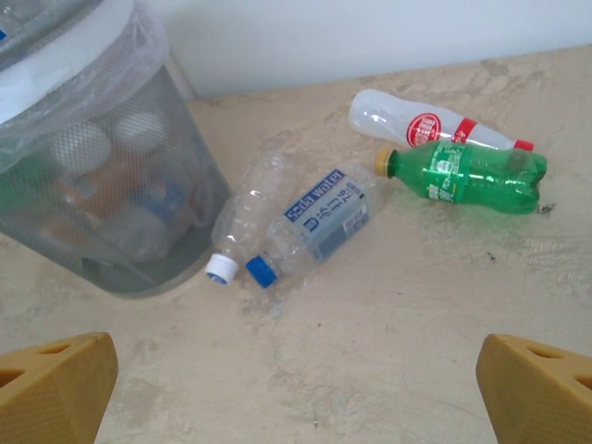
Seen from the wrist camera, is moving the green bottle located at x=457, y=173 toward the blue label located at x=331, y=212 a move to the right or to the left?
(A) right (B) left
(B)
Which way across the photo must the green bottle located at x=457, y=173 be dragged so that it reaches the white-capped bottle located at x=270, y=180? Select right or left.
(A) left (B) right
(A)
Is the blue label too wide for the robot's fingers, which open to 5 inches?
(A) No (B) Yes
(A)
